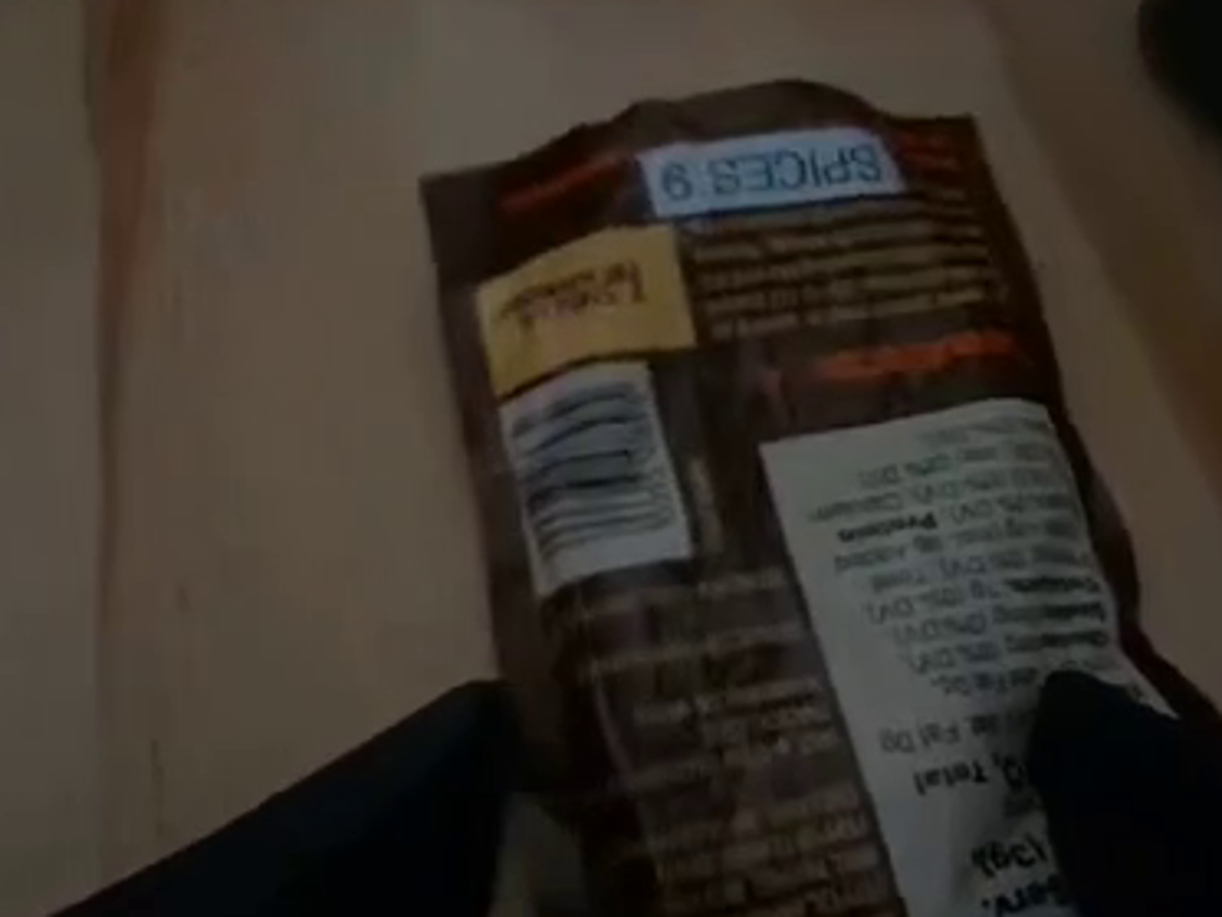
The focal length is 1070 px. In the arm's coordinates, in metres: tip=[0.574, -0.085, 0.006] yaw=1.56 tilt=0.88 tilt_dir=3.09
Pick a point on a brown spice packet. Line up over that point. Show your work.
Brown spice packet: at (747, 445)
Going straight down, the gripper lands at: (785, 738)
Gap right in the image ≈ -0.005 m
Gap up in the image ≈ 0.018 m
Image right, in the arm's axes = (cos(yaw), sin(yaw)) = (cos(1.56), sin(1.56)) = (0.011, 1.000)
Image up, in the arm's axes = (-sin(yaw), cos(yaw)) = (-1.000, 0.011)
Move = gap right × image right + gap up × image up = -0.005 × (0.011, 1.000) + 0.018 × (-1.000, 0.011) = (-0.018, -0.005) m
New position = tip + move = (0.574, -0.085) + (-0.018, -0.005) = (0.556, -0.090) m
Length of the move = √((-0.018)² + (-0.005)²) = 0.019 m
Lined up already (within 0.02 m)? 0.019 < 0.02, so yes
